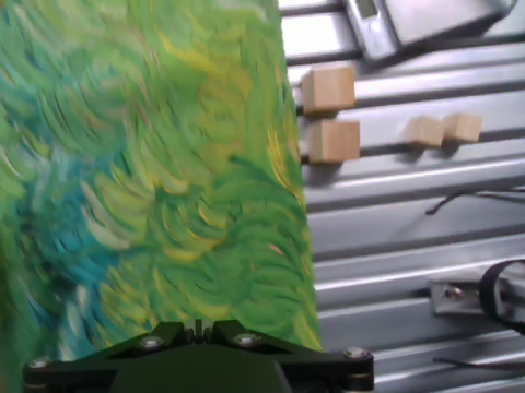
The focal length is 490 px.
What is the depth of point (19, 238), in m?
0.365
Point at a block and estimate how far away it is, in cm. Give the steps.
Location: (331, 135)
Opposite edges: (307, 141), (359, 141)
Size in the image = 359 - 307 = 52 px
True size ≈ 3.9 cm
Depth = focal length × true size / size in the image = 490 × 3.9 / 52 = 36.8 cm
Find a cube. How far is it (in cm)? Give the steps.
Location: (463, 123)
Opposite edges: (462, 112), (462, 142)
Size in the image = 142 - 112 = 30 px
True size ≈ 2.3 cm
Depth = focal length × true size / size in the image = 490 × 2.3 / 30 = 37.6 cm
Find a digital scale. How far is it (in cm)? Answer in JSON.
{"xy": [395, 23], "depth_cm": 38.3}
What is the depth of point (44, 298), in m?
0.366
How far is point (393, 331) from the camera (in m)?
0.397
